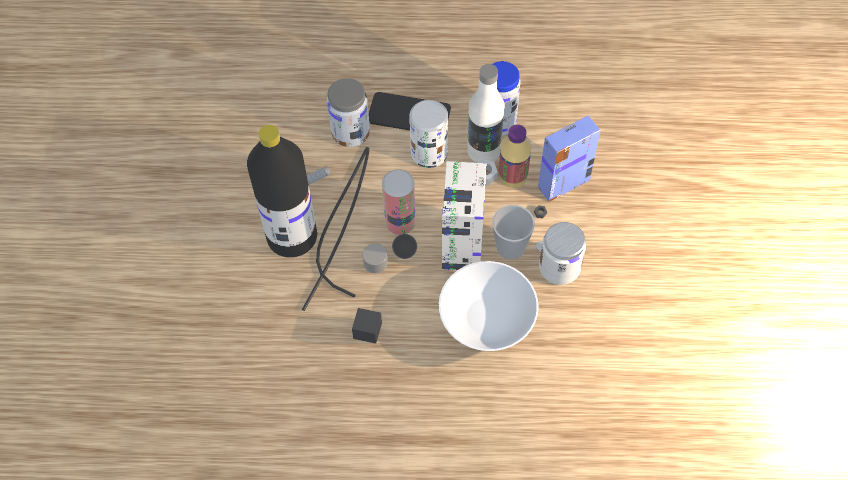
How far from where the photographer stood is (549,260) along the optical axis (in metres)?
1.885

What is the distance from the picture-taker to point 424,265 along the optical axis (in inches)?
77.41

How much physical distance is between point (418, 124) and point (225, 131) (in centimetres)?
38.0

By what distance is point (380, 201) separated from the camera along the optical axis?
2029mm

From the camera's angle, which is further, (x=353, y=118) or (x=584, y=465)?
(x=353, y=118)

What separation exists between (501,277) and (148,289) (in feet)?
1.948

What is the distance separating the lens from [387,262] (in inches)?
77.34

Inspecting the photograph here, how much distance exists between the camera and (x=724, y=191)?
6.664 ft

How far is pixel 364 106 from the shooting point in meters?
2.004

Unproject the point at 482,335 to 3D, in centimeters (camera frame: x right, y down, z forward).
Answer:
(9.6, 15.6, 189.7)

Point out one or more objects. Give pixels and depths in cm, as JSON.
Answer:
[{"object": "cube", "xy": [367, 325], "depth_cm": 187.0}, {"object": "can", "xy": [429, 133], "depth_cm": 196.2}]

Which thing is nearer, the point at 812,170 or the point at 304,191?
the point at 304,191

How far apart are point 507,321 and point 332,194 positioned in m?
0.389

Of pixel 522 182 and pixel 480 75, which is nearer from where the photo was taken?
pixel 480 75

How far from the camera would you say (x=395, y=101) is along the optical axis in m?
2.123

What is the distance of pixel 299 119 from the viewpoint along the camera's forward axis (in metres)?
2.116

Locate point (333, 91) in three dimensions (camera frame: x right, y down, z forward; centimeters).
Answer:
(-15.6, -25.6, 199.6)

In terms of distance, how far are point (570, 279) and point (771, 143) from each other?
47.3 cm
